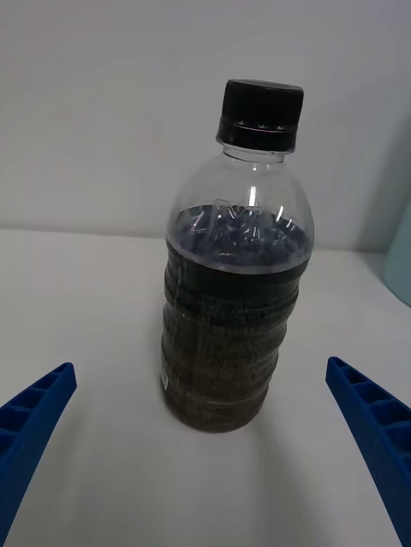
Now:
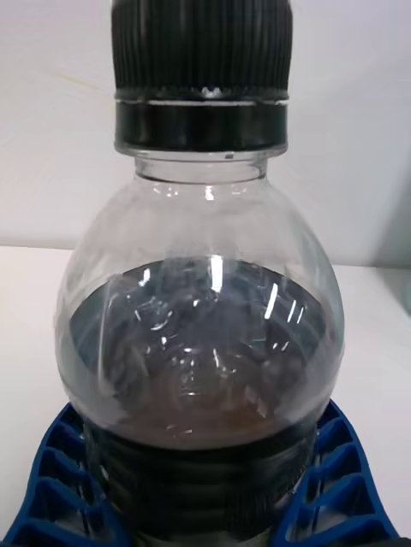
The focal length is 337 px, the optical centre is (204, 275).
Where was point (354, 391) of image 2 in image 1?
[339, 331]
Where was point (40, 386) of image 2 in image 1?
[108, 322]
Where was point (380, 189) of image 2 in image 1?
[359, 187]
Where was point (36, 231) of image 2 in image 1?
[87, 222]
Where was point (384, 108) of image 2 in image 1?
[357, 125]
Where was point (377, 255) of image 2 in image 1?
[360, 242]
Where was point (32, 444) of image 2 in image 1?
[109, 354]
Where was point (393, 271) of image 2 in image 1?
[374, 256]
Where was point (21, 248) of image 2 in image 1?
[76, 235]
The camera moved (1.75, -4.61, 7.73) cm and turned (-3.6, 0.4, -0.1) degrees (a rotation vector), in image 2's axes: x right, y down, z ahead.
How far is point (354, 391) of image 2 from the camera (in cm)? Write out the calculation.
Match in image 1: (339, 331)
Lens distortion: small
Without the rotation = (339, 331) rotated by (3.6, -0.4, 0.1) degrees = (335, 310)
Parallax in y = 310 - 391 = -81 px
Pixels from centre = 310 - 275 = 35 px
Depth = (focal length * move down - pixels from centre * move ahead) / parallax = (337 * (-4.61) - 35 * 7.73) / (-81) = (-1553.57 - 270.55) / (-81) = -1824.12 / (-81) = 22.5 cm
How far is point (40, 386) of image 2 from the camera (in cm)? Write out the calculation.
Match in image 1: (108, 322)
Lens distortion: small
Without the rotation = (108, 322) rotated by (3.6, -0.4, 0.1) degrees = (106, 300)
Parallax in y = 300 - 386 = -86 px
Pixels from centre = 300 - 275 = 25 px
Depth = (focal length * move down - pixels from centre * move ahead) / parallax = (337 * (-4.61) - 25 * 7.73) / (-86) = (-1553.57 - 193.25) / (-86) = -1746.82 / (-86) = 20.3 cm
